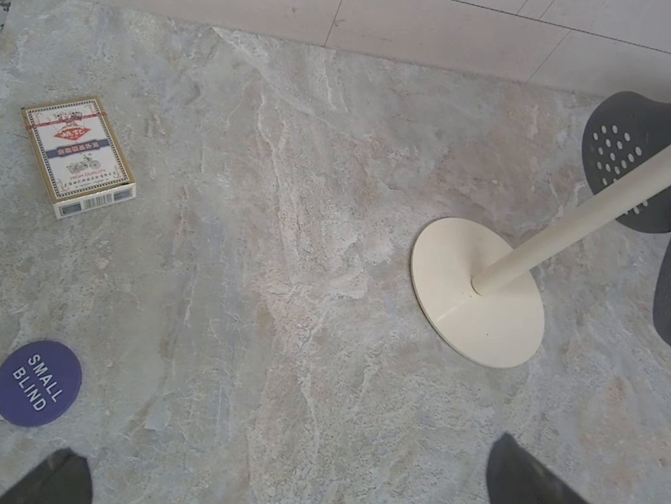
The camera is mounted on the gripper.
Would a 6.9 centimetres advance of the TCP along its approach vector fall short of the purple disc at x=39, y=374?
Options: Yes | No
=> Yes
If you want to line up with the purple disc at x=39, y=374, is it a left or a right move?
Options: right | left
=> left
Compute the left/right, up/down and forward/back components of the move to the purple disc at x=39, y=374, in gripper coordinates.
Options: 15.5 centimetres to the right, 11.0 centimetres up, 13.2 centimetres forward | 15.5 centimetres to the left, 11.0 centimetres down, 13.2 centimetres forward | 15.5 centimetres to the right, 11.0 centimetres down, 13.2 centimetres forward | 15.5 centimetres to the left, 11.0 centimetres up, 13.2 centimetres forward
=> 15.5 centimetres to the left, 11.0 centimetres down, 13.2 centimetres forward
